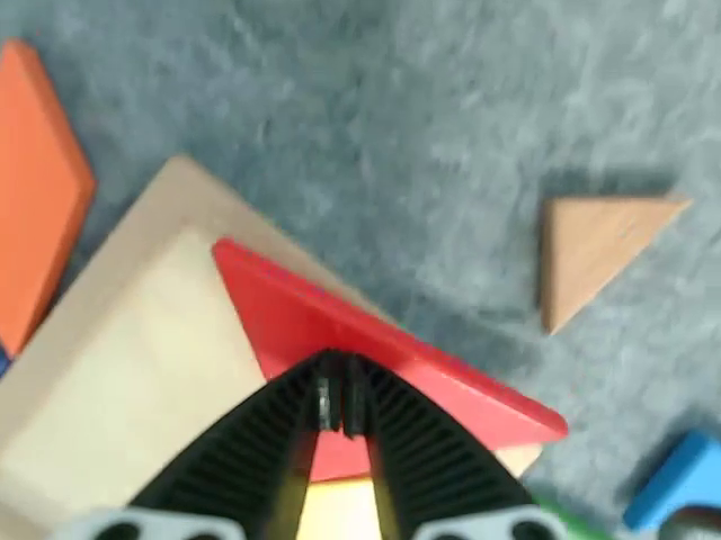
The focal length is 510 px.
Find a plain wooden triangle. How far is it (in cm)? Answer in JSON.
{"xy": [592, 243], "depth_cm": 12.3}
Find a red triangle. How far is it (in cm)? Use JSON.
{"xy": [304, 311], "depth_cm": 12.0}
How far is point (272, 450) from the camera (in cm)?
9.0
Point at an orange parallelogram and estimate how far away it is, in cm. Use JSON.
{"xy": [34, 180], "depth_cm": 11.6}
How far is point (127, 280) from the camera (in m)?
0.123
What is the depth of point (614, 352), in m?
0.140
